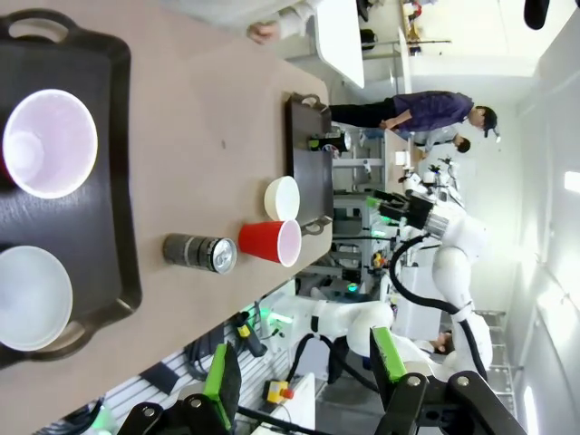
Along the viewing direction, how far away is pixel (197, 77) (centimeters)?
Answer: 59.4 centimeters
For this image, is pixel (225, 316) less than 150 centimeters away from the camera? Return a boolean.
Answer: True
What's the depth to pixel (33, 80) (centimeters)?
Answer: 28.7 centimeters
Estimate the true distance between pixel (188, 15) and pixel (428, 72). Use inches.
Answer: 196.7 inches
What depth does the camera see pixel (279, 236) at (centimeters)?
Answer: 70.7 centimeters
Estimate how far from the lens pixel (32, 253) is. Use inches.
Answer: 12.3 inches
